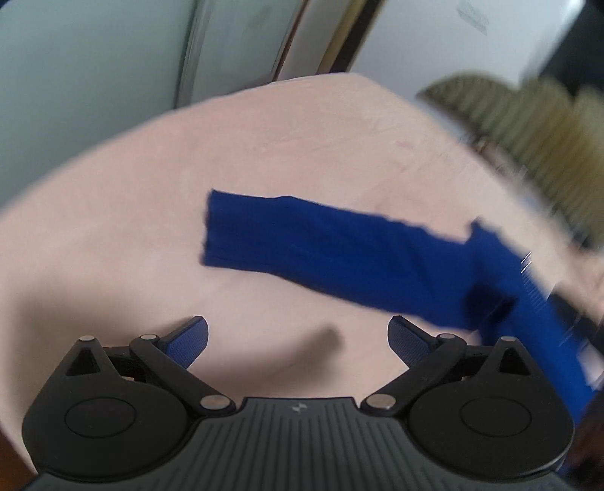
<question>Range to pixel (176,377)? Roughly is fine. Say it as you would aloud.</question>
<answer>Seven centimetres</answer>
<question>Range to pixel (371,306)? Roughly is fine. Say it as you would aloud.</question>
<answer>Twenty-one centimetres</answer>
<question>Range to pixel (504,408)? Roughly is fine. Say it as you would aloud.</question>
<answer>Five centimetres</answer>
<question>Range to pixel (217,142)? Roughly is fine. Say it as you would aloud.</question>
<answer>Twenty-five centimetres</answer>
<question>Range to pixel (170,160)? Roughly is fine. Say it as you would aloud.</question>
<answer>Twenty-two centimetres</answer>
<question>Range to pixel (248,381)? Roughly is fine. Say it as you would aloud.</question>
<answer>Fifteen centimetres</answer>
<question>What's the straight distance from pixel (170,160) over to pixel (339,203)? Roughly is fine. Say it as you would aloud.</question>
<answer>Fifteen centimetres</answer>
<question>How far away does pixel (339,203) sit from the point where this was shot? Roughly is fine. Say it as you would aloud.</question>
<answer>Twenty-four centimetres</answer>
